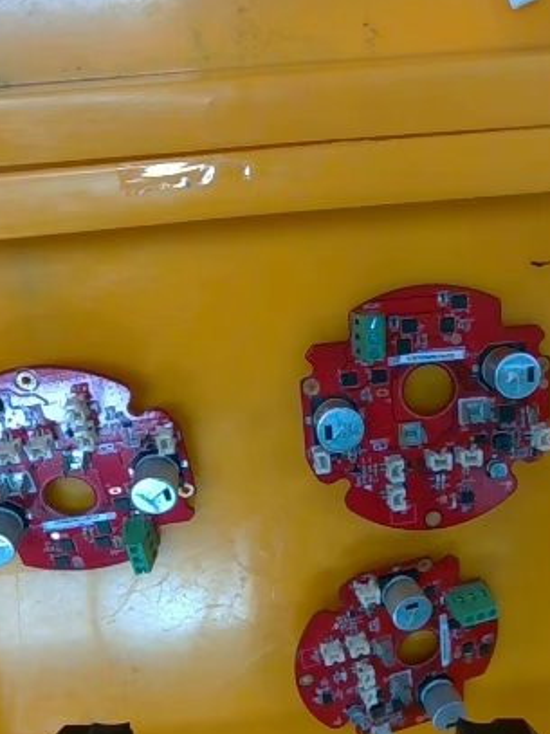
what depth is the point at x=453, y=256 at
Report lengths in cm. 24.6
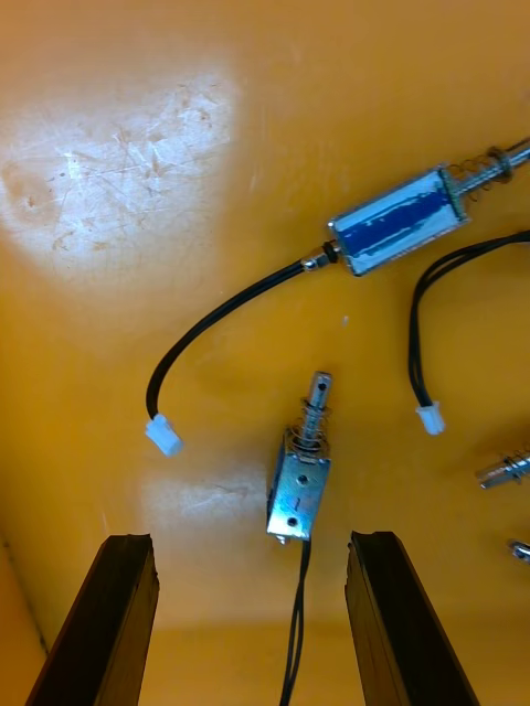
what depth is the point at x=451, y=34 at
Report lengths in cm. 10.2
